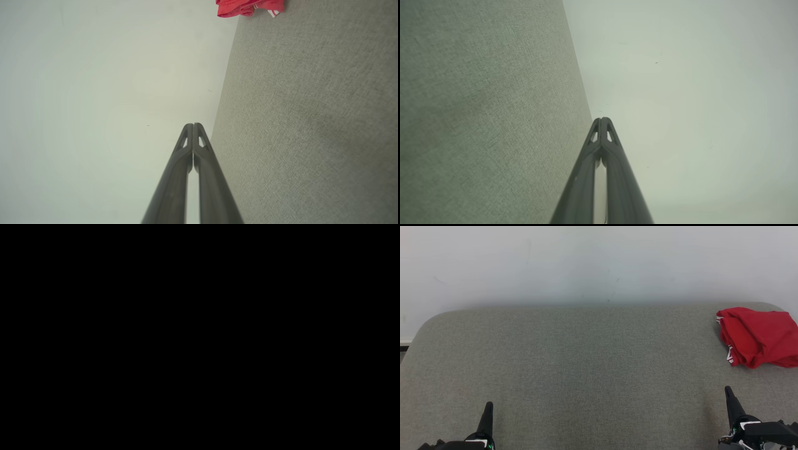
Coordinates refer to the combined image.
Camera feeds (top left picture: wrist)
which farther the surface at 358,166 vs the surface at 308,107:
the surface at 308,107
depth margin the surface at 226,101 over the surface at 245,167:
5 inches
depth to the surface at 252,45:
11 inches
direct distance the surface at 252,45–the surface at 237,109:
5 inches
distance from camera to the surface at 237,109:
12 inches
the surface at 45,105 camera range:
21 inches
